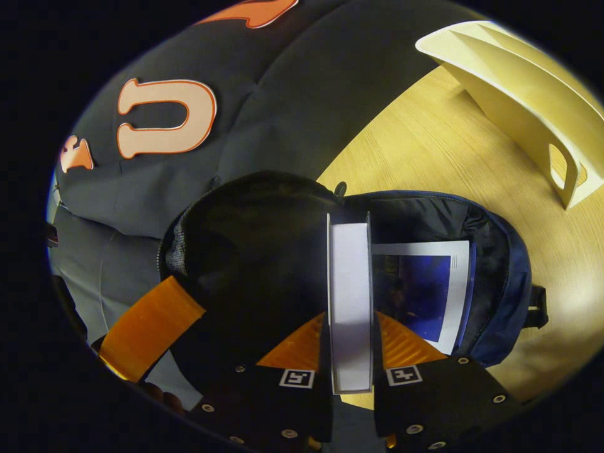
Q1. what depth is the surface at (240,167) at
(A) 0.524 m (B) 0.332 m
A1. A

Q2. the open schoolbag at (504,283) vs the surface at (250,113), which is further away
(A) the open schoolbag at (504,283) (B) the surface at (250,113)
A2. B

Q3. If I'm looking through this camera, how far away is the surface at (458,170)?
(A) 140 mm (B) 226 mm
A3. B

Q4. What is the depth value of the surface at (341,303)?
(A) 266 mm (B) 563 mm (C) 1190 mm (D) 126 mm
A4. D

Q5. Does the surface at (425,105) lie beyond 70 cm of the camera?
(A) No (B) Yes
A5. A

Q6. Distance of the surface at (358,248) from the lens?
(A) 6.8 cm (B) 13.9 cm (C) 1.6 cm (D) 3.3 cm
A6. B

